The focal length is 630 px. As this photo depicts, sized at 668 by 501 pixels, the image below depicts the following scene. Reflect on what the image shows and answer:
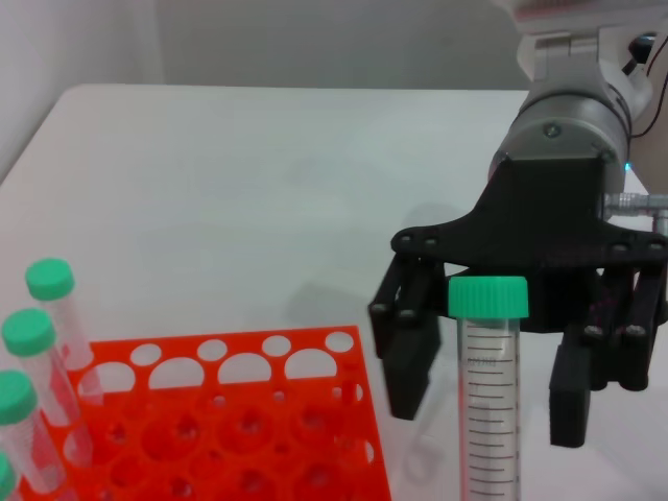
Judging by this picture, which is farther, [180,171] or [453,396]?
[180,171]

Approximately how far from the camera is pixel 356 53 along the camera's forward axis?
1.078 metres

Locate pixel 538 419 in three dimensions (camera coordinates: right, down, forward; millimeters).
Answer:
(131, 103, 399)

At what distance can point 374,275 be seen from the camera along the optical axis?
19.62 inches

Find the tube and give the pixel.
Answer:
[491,408]

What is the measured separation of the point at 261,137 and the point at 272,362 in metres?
0.355

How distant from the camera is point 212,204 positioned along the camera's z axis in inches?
22.31

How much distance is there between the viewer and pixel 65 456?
1.013 feet

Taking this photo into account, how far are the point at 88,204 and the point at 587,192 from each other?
1.423 feet

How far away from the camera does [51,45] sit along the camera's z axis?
0.716 meters

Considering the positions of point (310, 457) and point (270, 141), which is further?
point (270, 141)

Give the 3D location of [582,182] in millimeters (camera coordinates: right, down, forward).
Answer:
(109, -30, 273)

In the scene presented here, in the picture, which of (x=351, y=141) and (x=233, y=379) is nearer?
(x=233, y=379)

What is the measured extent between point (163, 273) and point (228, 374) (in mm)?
117

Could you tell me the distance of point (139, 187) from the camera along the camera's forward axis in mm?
584

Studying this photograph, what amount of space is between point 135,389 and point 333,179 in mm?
318

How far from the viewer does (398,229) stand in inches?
21.51

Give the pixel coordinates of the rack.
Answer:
(224, 419)

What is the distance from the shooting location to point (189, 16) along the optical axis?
102.1 centimetres
